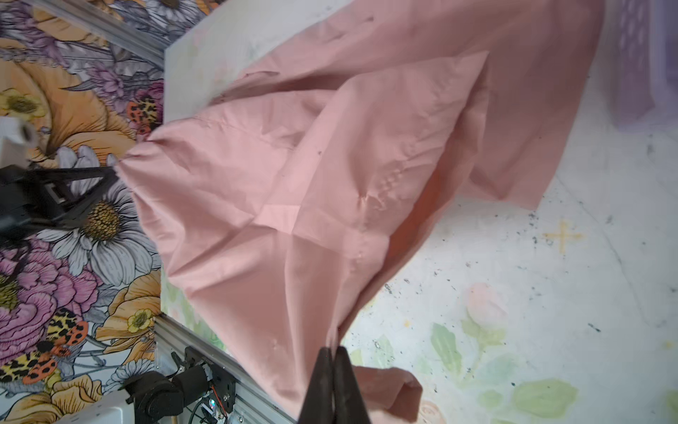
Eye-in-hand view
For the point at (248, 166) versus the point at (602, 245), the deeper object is the point at (248, 166).
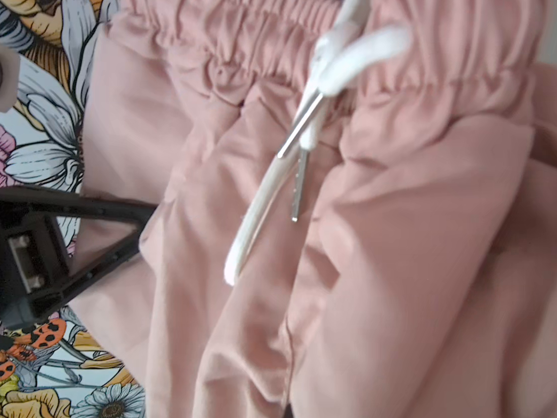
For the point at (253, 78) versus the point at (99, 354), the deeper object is the point at (99, 354).
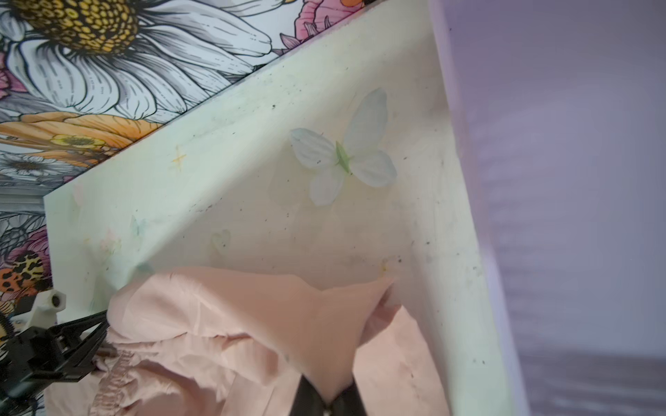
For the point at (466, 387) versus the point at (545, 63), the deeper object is the point at (466, 387).
